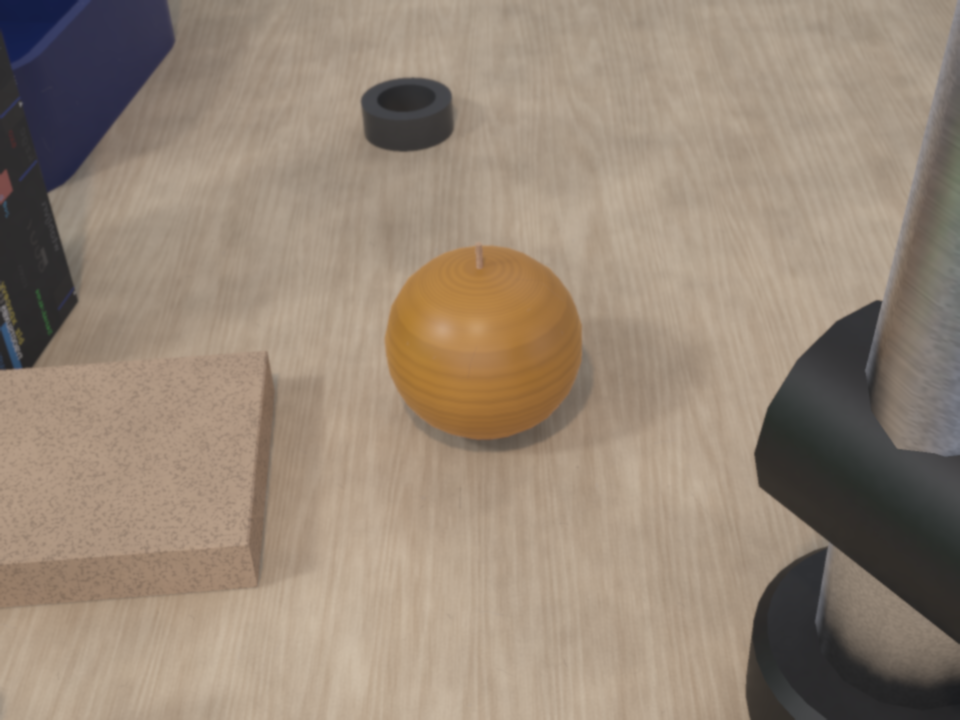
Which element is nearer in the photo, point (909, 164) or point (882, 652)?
point (882, 652)

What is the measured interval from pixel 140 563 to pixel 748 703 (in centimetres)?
20.8

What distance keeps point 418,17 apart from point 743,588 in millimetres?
503

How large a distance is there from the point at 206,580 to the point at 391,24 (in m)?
0.47

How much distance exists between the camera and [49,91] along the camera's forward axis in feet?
2.20

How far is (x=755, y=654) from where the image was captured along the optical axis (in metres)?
0.40

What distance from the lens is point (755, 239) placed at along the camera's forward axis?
625mm

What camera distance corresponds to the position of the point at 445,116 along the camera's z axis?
70.6 cm

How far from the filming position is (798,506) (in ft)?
1.17

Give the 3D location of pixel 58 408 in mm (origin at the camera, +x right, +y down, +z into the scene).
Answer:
(-164, 19, 513)

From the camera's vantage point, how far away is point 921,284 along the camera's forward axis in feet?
1.00

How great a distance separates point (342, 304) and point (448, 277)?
0.12m

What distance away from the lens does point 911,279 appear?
30.8 cm

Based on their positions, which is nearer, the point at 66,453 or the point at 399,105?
the point at 66,453

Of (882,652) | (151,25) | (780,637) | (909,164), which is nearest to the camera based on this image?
(882,652)

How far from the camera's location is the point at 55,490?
477 millimetres

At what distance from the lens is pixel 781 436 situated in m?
0.35

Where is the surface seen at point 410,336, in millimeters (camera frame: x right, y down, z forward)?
(-26, -9, 487)

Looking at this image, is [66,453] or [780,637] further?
[66,453]

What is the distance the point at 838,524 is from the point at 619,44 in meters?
0.51

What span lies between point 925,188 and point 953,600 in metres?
0.10

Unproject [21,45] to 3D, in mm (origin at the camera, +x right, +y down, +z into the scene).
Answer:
(-287, -197, 827)

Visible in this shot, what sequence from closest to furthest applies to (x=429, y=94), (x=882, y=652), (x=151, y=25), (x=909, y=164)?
1. (x=882, y=652)
2. (x=909, y=164)
3. (x=429, y=94)
4. (x=151, y=25)
